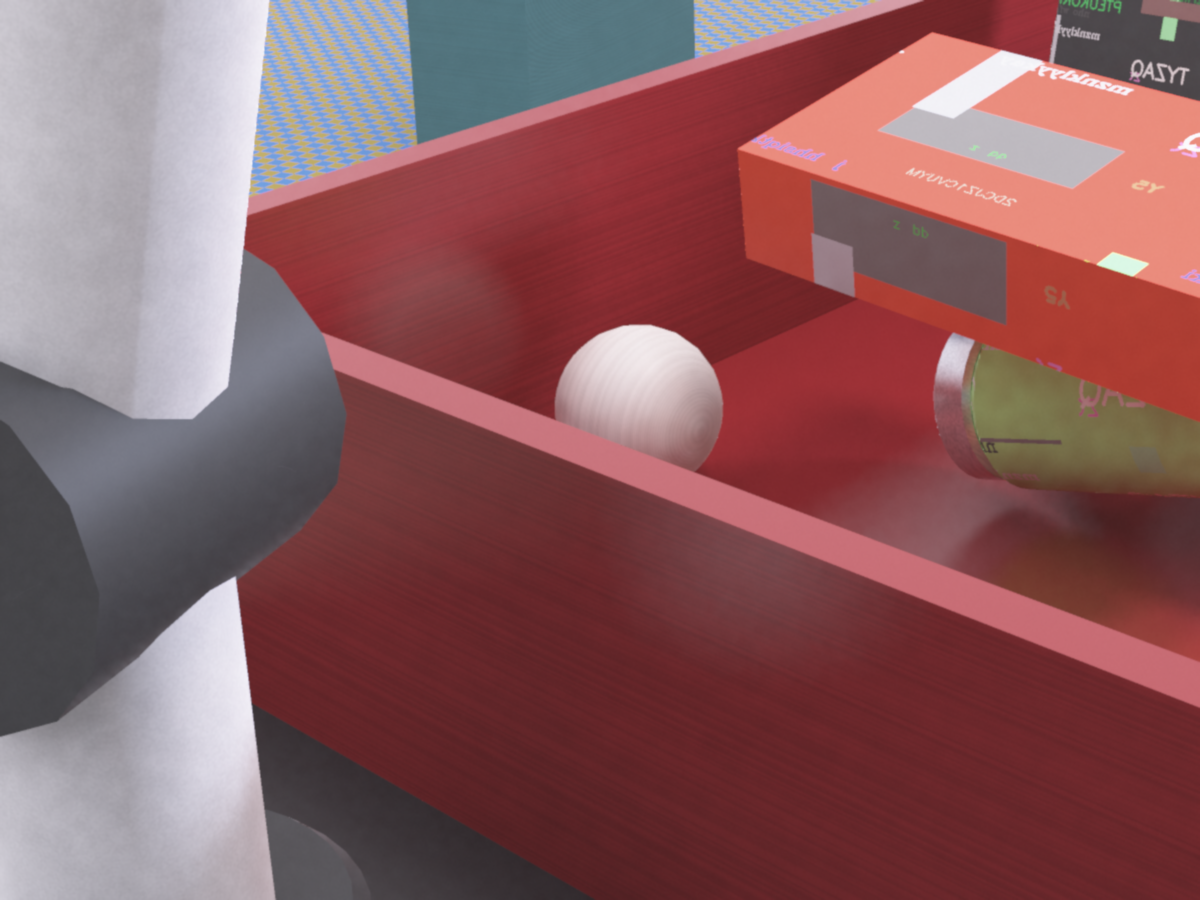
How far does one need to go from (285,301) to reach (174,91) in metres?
0.08

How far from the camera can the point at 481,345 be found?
0.74m

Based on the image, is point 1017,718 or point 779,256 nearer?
point 1017,718

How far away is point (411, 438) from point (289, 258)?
16.2 centimetres

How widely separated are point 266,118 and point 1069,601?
2.91 meters

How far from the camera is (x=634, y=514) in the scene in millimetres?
474

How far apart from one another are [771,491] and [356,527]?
214 mm

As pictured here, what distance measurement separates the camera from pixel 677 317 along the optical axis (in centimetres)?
81.1

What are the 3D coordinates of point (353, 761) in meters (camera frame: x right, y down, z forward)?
(-0.068, 0.086, 0.595)

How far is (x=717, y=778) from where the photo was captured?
484 mm

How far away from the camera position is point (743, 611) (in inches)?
18.09

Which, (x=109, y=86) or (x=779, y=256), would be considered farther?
(x=779, y=256)

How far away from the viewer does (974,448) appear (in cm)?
69.0

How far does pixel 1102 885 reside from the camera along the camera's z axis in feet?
1.35

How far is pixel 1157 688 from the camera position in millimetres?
388

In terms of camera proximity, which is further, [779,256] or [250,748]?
[779,256]

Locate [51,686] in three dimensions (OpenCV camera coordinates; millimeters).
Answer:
(-101, 44, 396)

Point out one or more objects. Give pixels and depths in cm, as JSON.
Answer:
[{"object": "ball", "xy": [644, 394], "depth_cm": 70.0}]
